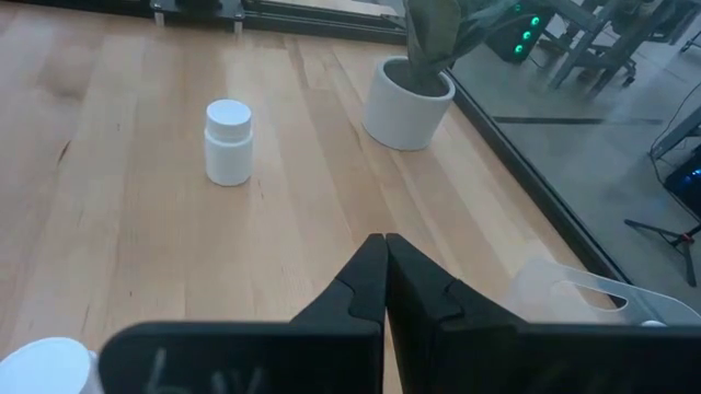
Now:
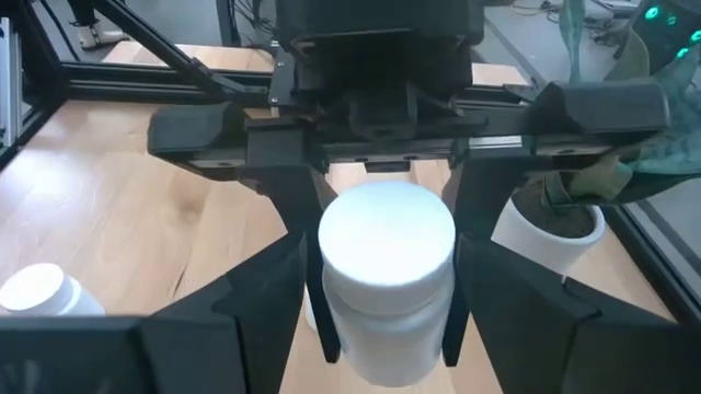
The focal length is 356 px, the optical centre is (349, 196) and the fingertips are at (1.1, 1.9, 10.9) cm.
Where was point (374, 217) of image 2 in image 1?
out of view
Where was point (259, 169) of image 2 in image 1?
out of view
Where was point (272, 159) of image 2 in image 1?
out of view
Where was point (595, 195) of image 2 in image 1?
[444, 55]
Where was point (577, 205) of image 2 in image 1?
[432, 69]
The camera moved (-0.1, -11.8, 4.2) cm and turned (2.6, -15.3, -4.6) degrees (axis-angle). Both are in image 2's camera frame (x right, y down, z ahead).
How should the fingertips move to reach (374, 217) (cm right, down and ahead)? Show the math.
In image 1: out of view, so can't triangulate
Depth ≈ 9.7 cm
Right of the camera = (x − centre x) × depth / focal length = (374 − 349) × 9.7 / 356 = 0.7 cm
Down from the camera = (y − centre y) × depth / focal length = (217 − 196) × 9.7 / 356 = 0.6 cm
From the fingertips = (right, down, depth) − fingertips = (0.7, 0.6, 9.7) − (1.1, 1.9, 10.9) = (-0.4, -1.3, -1.2) cm
Would the fingertips close on that exact spot? maybe
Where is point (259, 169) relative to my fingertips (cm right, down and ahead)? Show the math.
In image 1: out of view, so can't triangulate
Depth ≈ 12.2 cm
Right of the camera = (x − centre x) × depth / focal length = (259 − 349) × 12.2 / 356 = -3.1 cm
Down from the camera = (y − centre y) × depth / focal length = (169 − 196) × 12.2 / 356 = -0.9 cm
From the fingertips = (right, down, depth) − fingertips = (-3.1, -0.9, 12.2) − (1.1, 1.9, 10.9) = (-4.2, -2.8, 1.3) cm
Would the fingertips close on that exact spot? no
